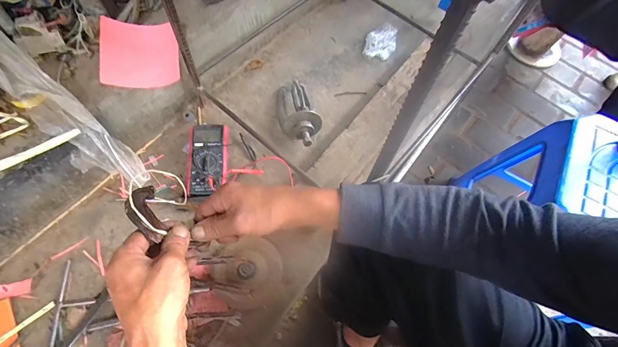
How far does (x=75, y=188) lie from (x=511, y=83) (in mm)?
1531

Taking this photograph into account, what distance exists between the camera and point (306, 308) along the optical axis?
83.4cm

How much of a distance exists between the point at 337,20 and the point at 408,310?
995 millimetres

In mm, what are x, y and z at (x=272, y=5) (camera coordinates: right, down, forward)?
(-106, -484, 911)

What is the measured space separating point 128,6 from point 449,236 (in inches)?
32.12

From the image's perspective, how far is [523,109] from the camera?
3.991 feet

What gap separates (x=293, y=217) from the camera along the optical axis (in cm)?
35.4

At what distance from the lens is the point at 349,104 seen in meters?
0.90

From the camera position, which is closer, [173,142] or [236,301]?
[236,301]

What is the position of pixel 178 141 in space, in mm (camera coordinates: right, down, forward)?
(-343, -83, 831)

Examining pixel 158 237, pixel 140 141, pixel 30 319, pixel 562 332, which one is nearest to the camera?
pixel 158 237

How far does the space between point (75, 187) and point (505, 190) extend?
1.19 meters

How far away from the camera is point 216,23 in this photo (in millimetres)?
788

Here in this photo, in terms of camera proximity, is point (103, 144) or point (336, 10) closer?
point (103, 144)

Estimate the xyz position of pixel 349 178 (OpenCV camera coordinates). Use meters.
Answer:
(0.093, 0.012, 0.730)

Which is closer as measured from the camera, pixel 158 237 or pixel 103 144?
pixel 158 237

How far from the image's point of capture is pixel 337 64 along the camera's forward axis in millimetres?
987

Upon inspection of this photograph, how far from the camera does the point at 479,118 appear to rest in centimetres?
117.4

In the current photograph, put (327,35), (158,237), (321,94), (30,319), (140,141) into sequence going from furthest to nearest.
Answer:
(327,35)
(321,94)
(140,141)
(30,319)
(158,237)

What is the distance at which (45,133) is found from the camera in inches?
23.99

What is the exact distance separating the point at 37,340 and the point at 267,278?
0.45 m

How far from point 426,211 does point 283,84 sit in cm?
69.5

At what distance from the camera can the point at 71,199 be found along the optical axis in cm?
73.4
